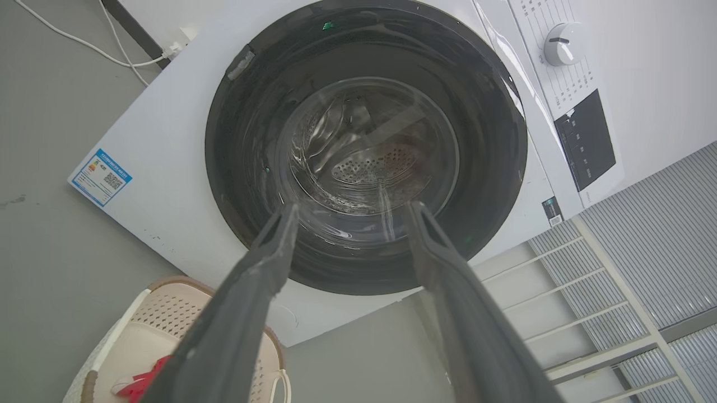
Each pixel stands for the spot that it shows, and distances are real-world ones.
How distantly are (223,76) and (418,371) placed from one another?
1482 millimetres

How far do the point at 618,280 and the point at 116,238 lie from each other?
2428mm

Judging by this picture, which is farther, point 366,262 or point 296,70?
point 366,262

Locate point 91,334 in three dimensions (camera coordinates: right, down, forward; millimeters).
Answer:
(-430, 228, 427)

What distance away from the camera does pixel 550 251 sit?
1.85 metres

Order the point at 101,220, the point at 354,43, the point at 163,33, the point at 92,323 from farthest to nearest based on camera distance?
the point at 163,33 > the point at 101,220 > the point at 92,323 > the point at 354,43

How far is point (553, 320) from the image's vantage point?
1.87m

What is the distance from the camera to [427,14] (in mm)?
330

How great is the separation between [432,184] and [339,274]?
24.4cm

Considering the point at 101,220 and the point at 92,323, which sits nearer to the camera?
the point at 92,323

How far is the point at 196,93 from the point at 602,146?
668 mm

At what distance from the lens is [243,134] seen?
1.337 ft

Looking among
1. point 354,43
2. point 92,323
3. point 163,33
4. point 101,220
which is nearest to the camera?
point 354,43

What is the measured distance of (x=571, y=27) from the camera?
36.2cm

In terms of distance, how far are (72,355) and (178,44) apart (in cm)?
93.9

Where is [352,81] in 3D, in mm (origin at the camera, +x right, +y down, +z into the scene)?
(-5, -163, 399)

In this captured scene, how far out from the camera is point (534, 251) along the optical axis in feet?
6.23

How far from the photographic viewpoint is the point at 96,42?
0.75m

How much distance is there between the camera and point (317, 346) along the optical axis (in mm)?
847

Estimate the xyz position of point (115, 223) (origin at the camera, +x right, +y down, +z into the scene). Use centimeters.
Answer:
(-49.2, 5.8, 55.0)

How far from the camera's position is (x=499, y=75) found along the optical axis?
1.181 ft

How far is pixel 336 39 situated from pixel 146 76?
83.4cm

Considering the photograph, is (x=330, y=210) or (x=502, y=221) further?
(x=330, y=210)
